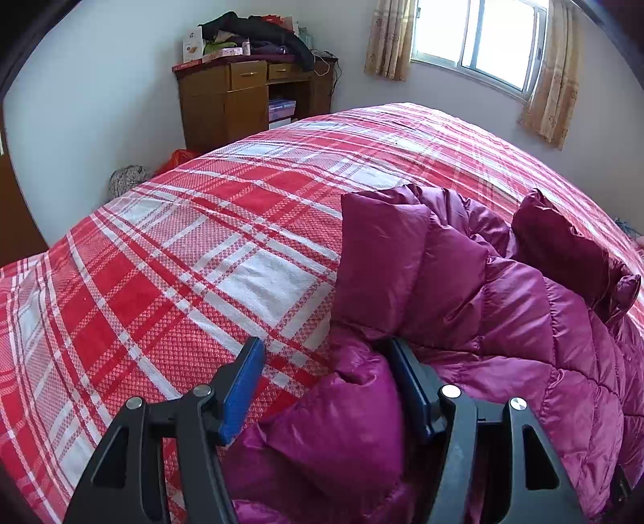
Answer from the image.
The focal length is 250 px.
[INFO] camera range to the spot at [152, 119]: 42.6 inches
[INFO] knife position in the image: Not in view
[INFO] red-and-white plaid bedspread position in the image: [169, 282]
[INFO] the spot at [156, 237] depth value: 6.3 inches
